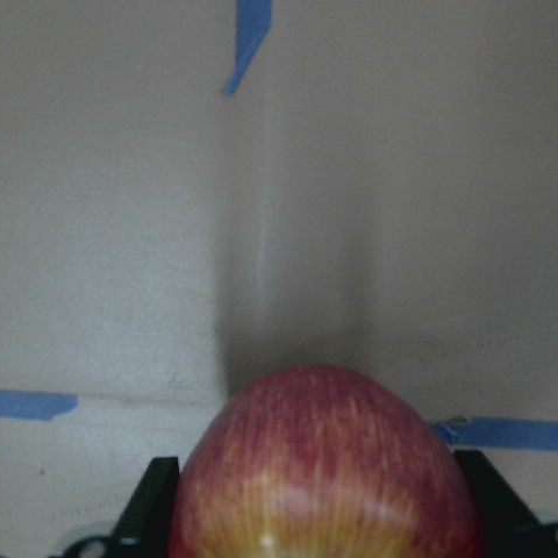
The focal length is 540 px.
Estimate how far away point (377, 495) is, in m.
0.11
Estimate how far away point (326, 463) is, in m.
0.12
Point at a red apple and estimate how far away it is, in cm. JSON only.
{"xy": [315, 465], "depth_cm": 11.5}
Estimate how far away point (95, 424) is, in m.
0.17
